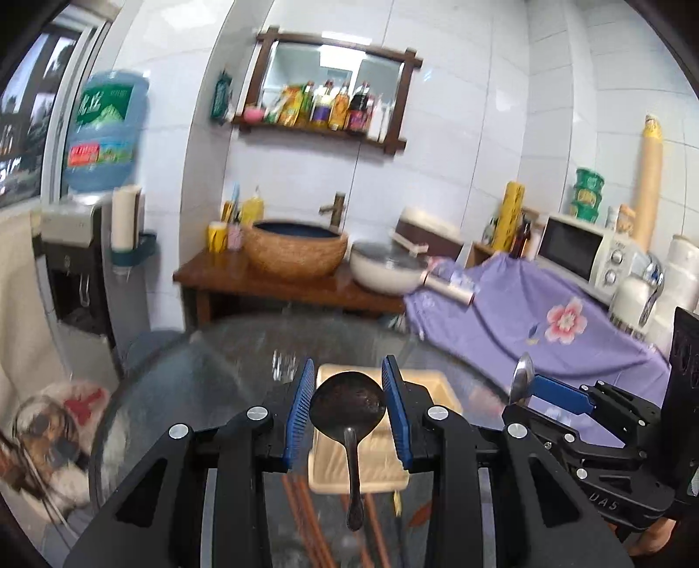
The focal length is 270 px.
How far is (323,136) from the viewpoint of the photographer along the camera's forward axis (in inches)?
40.96

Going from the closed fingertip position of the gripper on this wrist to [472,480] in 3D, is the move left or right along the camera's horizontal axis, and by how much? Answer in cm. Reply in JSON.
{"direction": "right", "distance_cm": 3.1}

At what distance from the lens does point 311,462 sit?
30.4cm

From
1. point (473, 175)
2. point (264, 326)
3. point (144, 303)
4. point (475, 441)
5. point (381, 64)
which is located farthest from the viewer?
point (473, 175)

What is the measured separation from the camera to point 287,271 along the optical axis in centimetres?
84.4

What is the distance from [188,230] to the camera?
2.715 ft

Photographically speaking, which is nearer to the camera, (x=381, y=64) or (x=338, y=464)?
(x=338, y=464)

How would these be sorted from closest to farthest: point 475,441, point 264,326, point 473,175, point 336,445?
point 475,441 < point 336,445 < point 264,326 < point 473,175

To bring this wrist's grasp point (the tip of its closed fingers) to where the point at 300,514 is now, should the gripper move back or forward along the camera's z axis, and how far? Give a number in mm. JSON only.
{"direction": "forward", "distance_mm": 97}

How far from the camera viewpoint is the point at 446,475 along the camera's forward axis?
53 mm

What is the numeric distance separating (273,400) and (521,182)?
1572mm

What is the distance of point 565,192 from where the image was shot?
2.812ft

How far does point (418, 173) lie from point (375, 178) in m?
0.211

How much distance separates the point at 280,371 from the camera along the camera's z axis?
472 millimetres

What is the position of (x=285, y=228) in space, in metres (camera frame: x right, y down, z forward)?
(-0.264, -0.269, 1.063)

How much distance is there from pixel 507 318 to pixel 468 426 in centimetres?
93.2

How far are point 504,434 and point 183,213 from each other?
0.979 m

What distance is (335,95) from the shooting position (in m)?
0.906

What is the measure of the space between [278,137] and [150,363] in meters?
1.039

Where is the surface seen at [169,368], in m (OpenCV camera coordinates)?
(-0.323, 0.135, 0.391)

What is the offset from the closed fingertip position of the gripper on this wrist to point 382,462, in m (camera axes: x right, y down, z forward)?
(0.037, 0.146, 0.116)

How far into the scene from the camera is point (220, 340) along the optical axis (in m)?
0.511

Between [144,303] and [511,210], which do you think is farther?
[511,210]

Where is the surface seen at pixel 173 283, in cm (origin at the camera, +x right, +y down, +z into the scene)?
(-58.5, -3.4, 75.6)

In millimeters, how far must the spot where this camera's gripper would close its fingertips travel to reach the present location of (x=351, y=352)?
458

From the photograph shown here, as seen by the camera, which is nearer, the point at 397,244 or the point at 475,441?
the point at 475,441

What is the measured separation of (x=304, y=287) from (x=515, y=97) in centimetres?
152.9
